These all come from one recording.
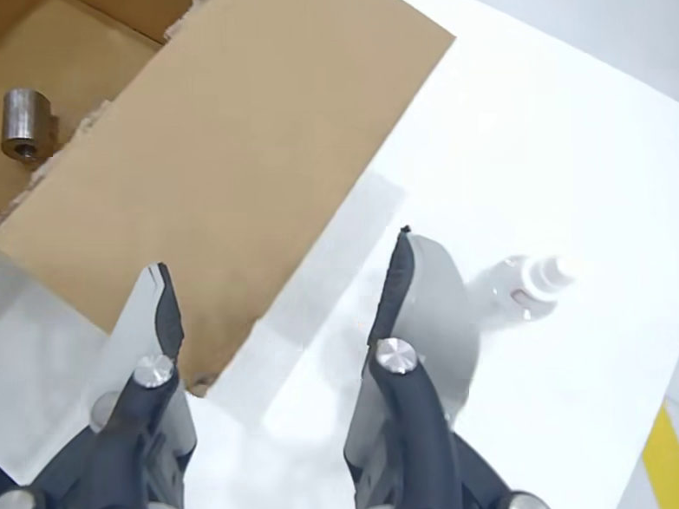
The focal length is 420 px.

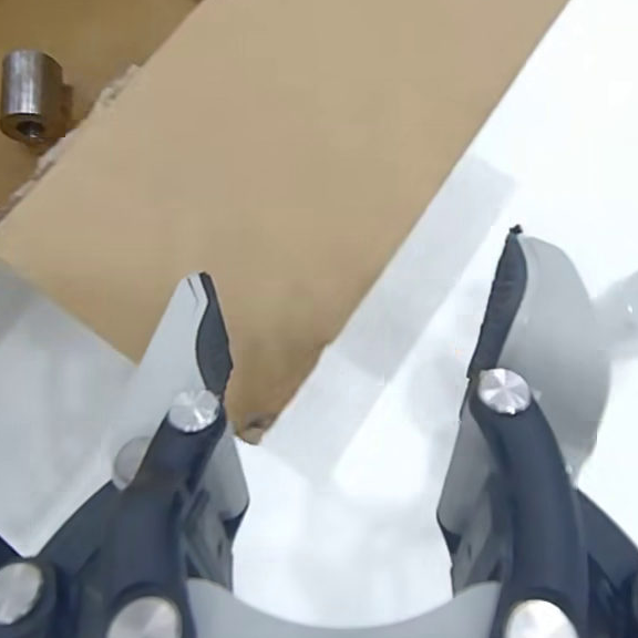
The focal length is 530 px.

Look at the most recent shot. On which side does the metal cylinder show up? Left.
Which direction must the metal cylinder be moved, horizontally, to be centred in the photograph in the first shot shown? Right.
